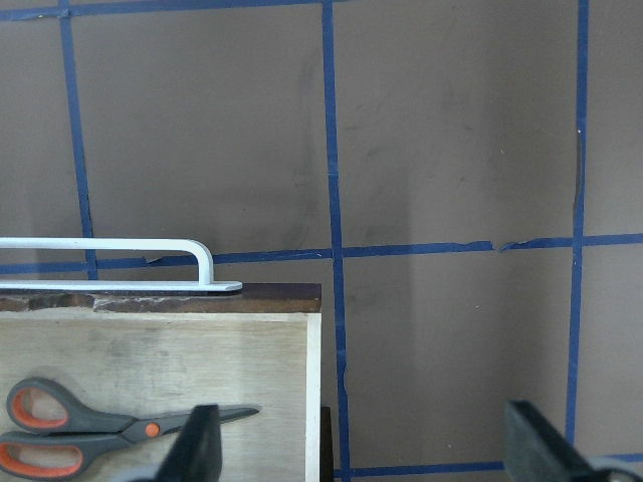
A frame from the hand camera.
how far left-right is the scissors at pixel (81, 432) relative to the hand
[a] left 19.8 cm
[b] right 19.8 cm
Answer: a
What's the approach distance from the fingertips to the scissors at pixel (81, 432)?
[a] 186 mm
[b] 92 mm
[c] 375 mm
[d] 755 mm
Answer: a
